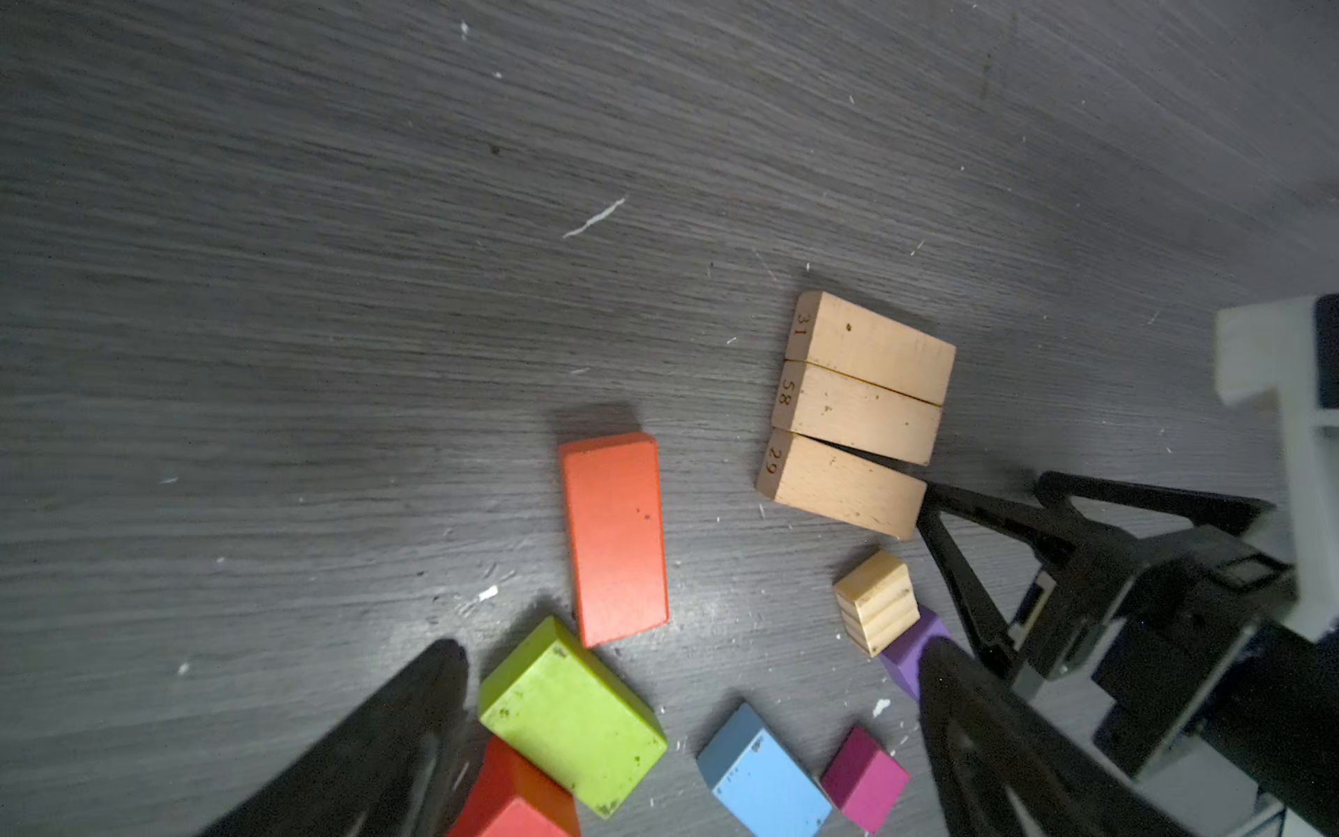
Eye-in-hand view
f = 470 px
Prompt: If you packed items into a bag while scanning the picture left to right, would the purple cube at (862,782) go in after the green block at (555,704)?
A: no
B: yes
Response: B

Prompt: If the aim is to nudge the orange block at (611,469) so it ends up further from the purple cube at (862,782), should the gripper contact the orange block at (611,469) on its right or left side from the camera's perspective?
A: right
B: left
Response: A

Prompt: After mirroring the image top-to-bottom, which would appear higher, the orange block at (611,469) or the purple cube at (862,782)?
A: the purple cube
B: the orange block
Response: A

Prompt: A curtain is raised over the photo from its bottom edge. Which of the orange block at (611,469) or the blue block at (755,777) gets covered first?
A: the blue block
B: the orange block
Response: A

